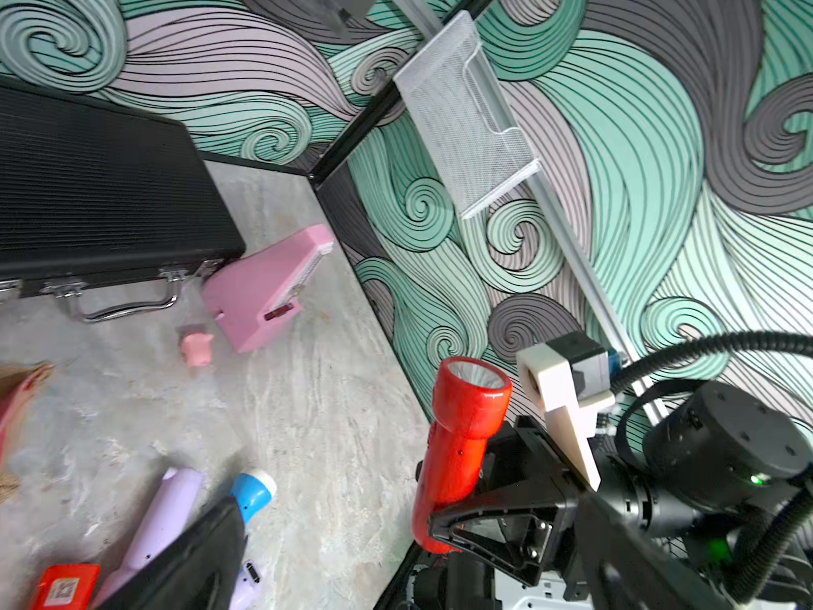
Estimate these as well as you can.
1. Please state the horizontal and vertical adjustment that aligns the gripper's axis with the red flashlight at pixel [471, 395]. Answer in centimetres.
3.6 centimeters right and 4.2 centimeters down
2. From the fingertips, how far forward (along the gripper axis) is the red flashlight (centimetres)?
9.4 centimeters
